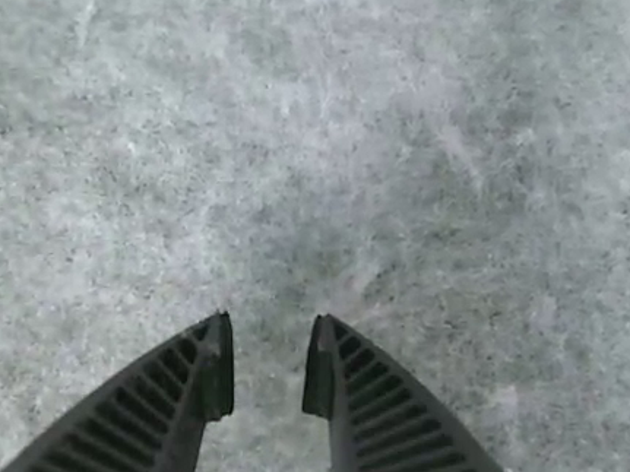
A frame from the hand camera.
Let me check the distance from the spot at pixel [373, 453] to the spot at pixel [3, 314]. Use cm. No need to be exact. Say it as you would aloud.

ten centimetres

Let me know the depth of the spot at pixel [12, 290]. Use cm. No need to be exact. Say it as you would aloud.

fifteen centimetres

Where along the depth axis is the spot at pixel [605, 271], counting from the camera, in cm? No need to be exact. Say it as you would aloud.

sixteen centimetres

Camera distance of the spot at pixel [538, 243], in cm? No need to be exact. Say it as you would aloud.

sixteen centimetres

How far does the camera sit from the spot at pixel [266, 418], in cm? No need to be exact. Say it as you would aloud.

fifteen centimetres

Is the spot at pixel [373, 453] more in the foreground than the spot at pixel [380, 187]?

yep

